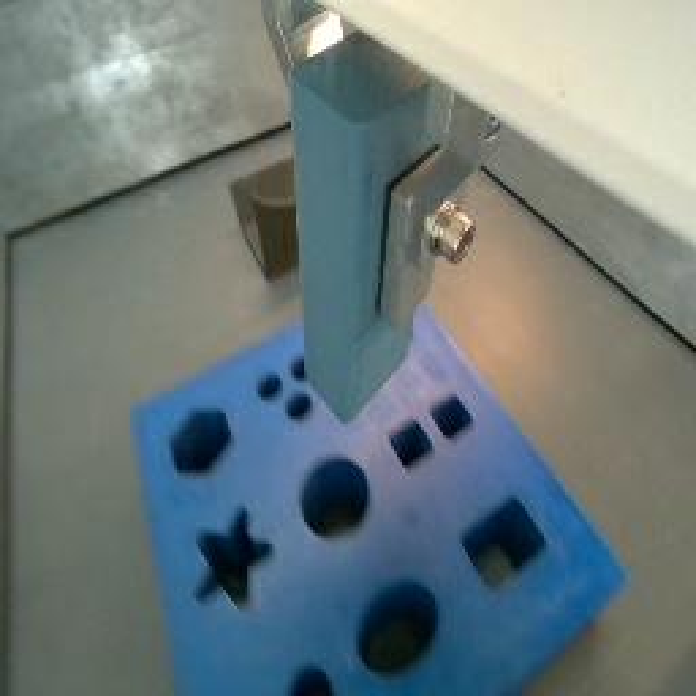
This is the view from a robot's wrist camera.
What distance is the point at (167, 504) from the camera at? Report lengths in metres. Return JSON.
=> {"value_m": 0.264}
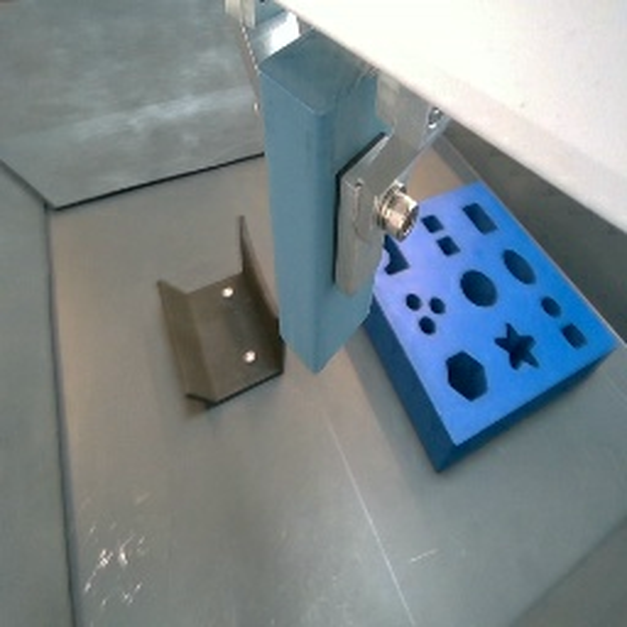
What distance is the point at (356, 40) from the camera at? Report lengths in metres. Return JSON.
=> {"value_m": 0.079}
